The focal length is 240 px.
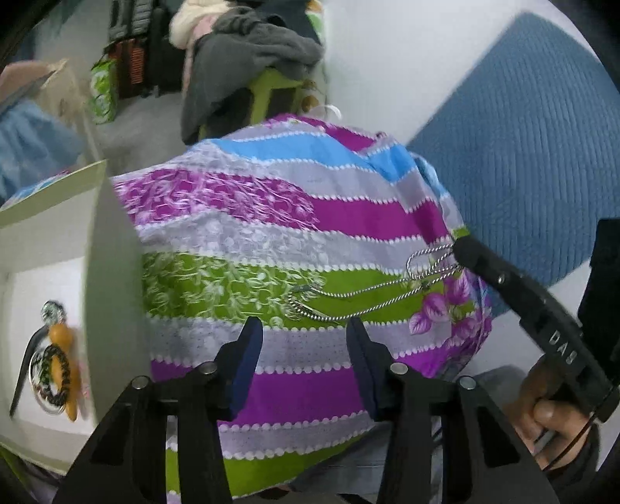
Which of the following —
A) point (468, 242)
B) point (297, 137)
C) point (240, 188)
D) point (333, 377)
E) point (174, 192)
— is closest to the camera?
point (468, 242)

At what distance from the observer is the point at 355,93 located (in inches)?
22.41

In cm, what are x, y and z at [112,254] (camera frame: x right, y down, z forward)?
(-11.8, -0.4, 11.2)

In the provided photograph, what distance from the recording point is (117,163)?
0.714 m

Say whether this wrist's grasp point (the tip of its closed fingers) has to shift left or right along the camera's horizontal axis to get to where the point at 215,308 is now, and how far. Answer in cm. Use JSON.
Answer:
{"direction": "left", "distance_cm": 7.4}

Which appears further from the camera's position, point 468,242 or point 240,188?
point 240,188

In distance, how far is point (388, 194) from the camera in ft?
1.116

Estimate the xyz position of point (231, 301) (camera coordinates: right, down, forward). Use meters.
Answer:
(-0.063, 0.035, 0.199)

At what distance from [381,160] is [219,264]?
0.313 meters

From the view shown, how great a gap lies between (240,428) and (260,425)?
0.65 inches

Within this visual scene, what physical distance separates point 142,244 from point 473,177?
45.2 cm

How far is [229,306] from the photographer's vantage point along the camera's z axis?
0.642ft

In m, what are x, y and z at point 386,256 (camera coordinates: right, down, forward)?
(0.105, -0.006, 0.295)

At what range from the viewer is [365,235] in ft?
0.975

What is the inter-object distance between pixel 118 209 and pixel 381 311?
0.866 feet

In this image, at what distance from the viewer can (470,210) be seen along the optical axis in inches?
12.30

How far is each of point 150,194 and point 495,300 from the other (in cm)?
47.5

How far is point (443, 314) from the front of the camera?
0.848 feet

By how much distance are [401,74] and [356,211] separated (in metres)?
0.413

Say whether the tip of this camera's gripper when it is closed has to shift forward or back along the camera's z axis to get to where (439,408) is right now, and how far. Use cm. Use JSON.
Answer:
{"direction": "back", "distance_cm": 7.0}

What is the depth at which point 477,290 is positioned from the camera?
282 millimetres

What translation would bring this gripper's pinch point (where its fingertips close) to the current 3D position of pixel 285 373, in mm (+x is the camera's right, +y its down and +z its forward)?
(-16, 61, 54)

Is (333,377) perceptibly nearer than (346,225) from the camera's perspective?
Yes

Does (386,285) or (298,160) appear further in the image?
(298,160)

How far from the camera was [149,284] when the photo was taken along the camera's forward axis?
181 mm

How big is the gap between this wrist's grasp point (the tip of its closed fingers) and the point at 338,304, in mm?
111

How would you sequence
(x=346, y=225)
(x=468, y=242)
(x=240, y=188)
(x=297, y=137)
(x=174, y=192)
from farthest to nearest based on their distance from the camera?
(x=297, y=137) → (x=346, y=225) → (x=240, y=188) → (x=174, y=192) → (x=468, y=242)
